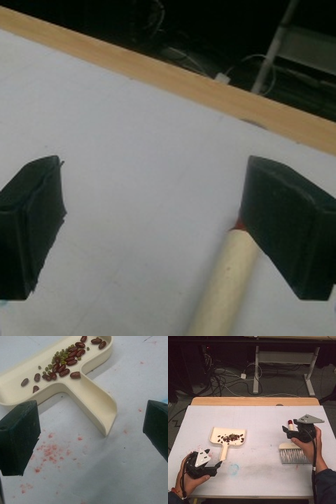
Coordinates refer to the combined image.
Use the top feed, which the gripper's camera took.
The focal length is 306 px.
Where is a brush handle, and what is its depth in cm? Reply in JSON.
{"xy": [224, 280], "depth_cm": 18.5}
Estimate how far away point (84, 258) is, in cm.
20.9
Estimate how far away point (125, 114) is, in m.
0.324
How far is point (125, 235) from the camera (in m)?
0.223
